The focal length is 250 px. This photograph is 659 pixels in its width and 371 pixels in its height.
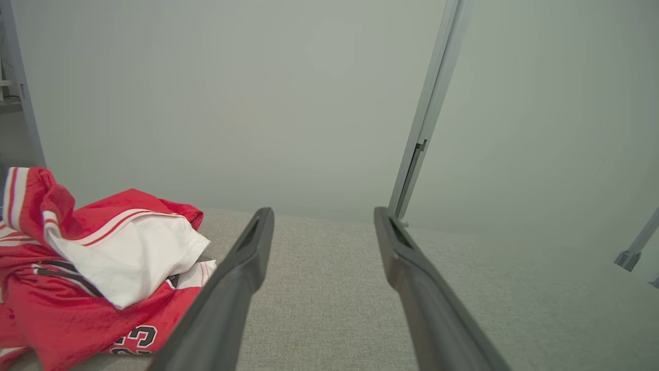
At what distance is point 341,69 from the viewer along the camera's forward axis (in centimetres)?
60.9

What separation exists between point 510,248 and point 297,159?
0.532m

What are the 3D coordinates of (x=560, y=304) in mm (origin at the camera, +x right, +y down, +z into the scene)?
(335, 155, 345)

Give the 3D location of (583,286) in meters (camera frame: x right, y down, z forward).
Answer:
(0.434, 0.153, 0.406)

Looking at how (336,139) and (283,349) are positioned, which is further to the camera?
(336,139)

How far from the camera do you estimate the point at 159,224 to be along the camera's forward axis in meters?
0.266

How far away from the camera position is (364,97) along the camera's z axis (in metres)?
0.642

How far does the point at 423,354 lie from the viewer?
0.061 metres

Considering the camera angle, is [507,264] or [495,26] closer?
[507,264]

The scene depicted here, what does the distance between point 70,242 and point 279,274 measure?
0.642 feet

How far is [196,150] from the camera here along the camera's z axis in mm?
648

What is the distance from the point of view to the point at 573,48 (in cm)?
63.4

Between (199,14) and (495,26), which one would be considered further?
(495,26)

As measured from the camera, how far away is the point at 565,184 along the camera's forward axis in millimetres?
804

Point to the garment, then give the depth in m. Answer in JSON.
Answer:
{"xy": [92, 267], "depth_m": 0.186}

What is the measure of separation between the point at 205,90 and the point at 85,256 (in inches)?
20.34

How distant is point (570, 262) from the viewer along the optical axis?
487 millimetres

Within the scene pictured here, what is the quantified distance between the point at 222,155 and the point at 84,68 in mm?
352
